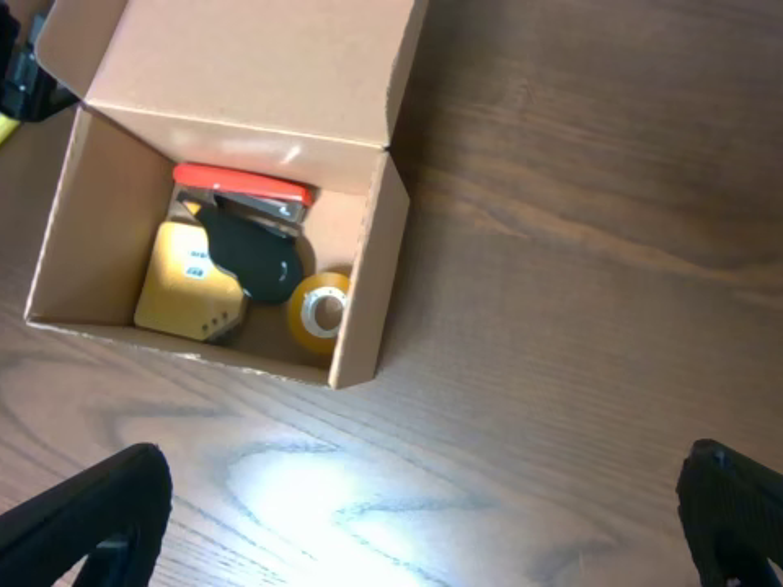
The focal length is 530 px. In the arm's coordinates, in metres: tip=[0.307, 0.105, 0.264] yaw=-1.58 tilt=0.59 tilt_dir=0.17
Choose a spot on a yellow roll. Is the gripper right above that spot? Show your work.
Yellow roll: pixel (327, 286)
Spot straight below the gripper: (466, 403)
Gap right in the picture ≈ -0.095 m
Gap up in the picture ≈ 0.079 m
Picture right, in the arm's axes = (cos(yaw), sin(yaw)) = (cos(-1.58), sin(-1.58)) = (-0.009, -1.000)
Picture up, in the arm's axes = (-sin(yaw), cos(yaw)) = (1.000, -0.009)
Move = gap right · picture right + gap up · picture up = -0.095 · (-0.009, -1.000) + 0.079 · (1.000, -0.009) = (0.080, 0.094) m
Goal = tip + move = (0.307, 0.105) + (0.080, 0.094) = (0.387, 0.199) m
Distance to move = √(0.080² + 0.094²) = 0.123 m
Lined up (within 0.02 m)? 0.123 ≥ 0.02, so no
